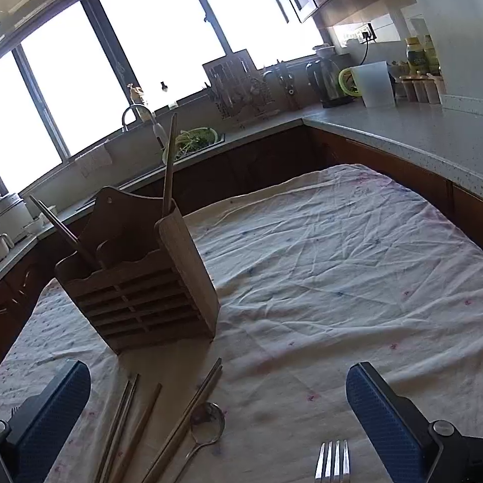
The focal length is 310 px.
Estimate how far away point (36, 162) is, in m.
1.945
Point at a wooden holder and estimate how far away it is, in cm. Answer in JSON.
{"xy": [139, 287], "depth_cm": 31.1}
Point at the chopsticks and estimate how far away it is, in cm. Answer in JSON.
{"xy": [129, 455], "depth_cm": 23.5}
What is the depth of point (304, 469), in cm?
17.5
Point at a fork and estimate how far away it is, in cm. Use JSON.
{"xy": [331, 476], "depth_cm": 15.7}
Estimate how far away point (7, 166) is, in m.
1.941
